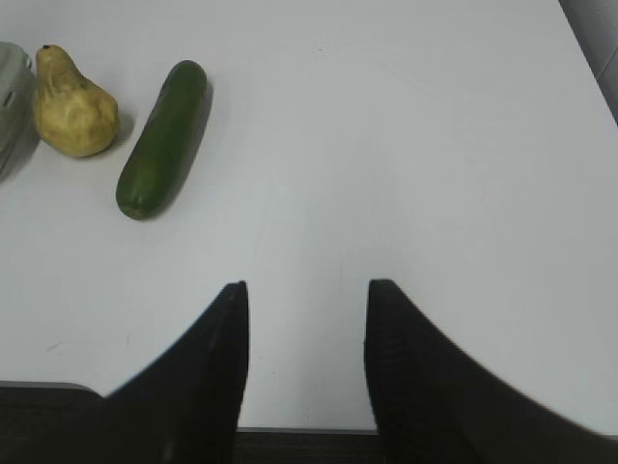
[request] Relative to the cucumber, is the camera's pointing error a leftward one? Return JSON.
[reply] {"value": "no"}
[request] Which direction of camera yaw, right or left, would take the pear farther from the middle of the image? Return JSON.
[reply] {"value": "right"}
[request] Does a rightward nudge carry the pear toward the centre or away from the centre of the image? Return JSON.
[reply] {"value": "toward the centre"}
